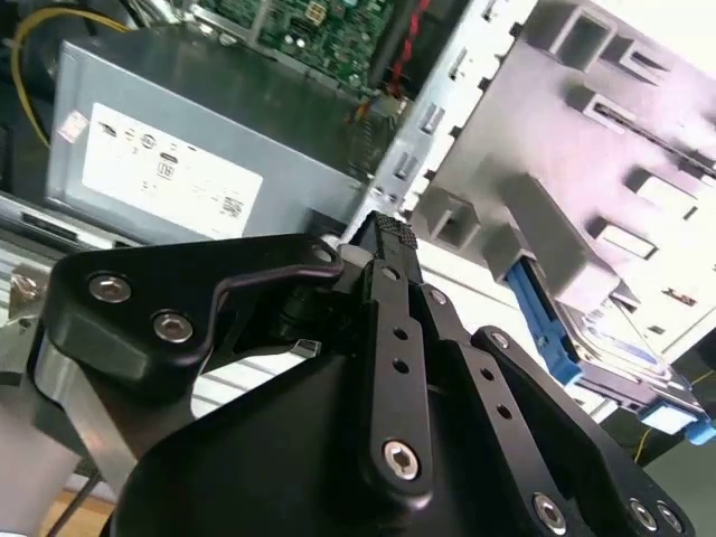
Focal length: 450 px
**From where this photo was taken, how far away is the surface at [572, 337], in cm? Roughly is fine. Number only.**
28

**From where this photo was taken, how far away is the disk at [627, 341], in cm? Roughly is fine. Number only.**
31

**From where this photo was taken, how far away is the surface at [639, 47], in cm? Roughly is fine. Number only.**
28

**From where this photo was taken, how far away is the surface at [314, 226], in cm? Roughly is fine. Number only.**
22

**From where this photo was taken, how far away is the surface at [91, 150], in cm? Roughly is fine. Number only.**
20

